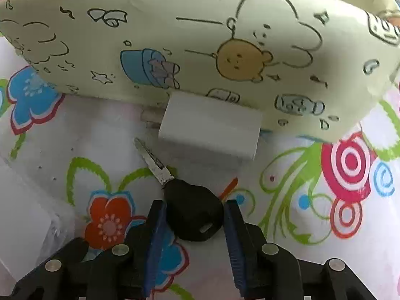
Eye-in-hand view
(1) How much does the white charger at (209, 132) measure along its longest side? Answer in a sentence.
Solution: The estimate for the length of the white charger at (209, 132) is 4.5 cm.
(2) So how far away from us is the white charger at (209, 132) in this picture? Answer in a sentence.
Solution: In this image, the depth of the white charger at (209, 132) is roughly 10.0 cm.
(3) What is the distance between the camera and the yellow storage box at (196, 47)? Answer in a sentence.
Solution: The camera depth at the yellow storage box at (196, 47) is 7.3 cm.
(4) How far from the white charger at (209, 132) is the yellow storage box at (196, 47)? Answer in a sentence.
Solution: The distance separating the yellow storage box at (196, 47) and the white charger at (209, 132) is roughly 3.9 cm.
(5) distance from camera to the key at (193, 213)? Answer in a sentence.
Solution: From the lens, the key at (193, 213) is about 11.6 cm away.
